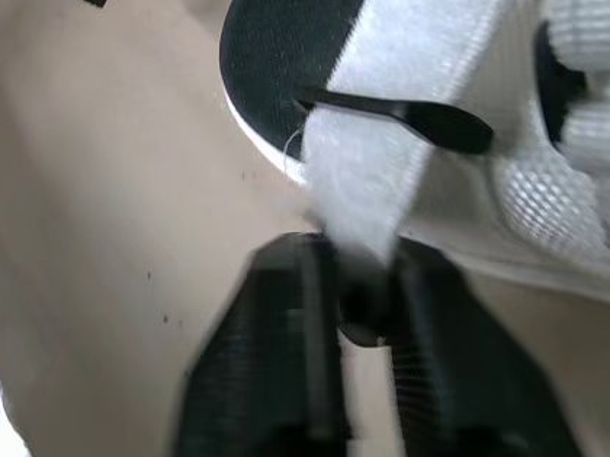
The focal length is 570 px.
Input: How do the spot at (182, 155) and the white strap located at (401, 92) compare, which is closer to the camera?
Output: The white strap located at (401, 92)
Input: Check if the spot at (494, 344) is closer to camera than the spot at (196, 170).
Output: Yes
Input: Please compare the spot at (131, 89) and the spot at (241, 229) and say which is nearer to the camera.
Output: The spot at (241, 229)
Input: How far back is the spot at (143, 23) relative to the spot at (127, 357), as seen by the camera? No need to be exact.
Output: About 3 cm
